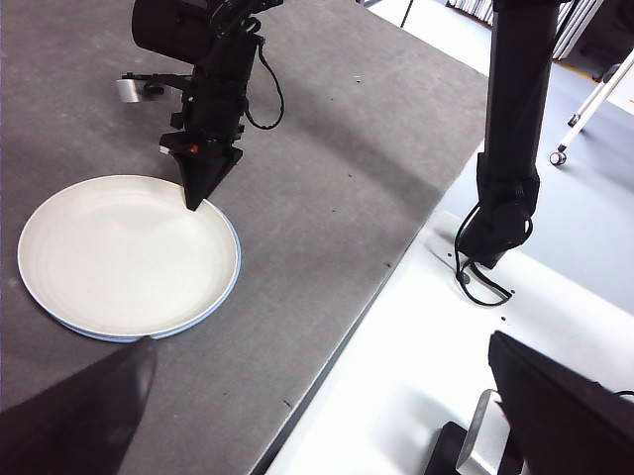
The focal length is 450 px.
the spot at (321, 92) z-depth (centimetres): 78
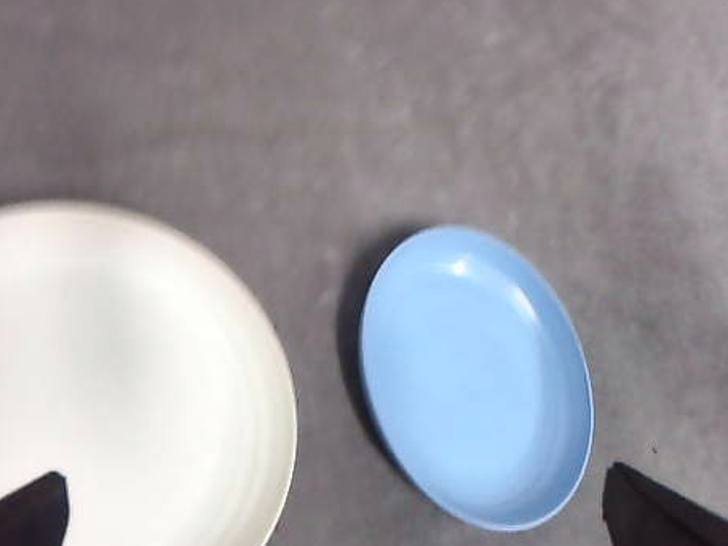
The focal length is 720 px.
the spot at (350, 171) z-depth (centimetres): 50
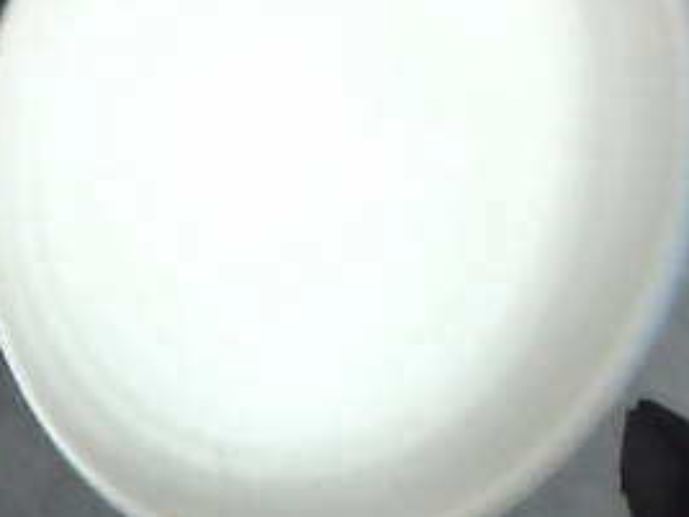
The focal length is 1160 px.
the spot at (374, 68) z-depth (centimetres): 31
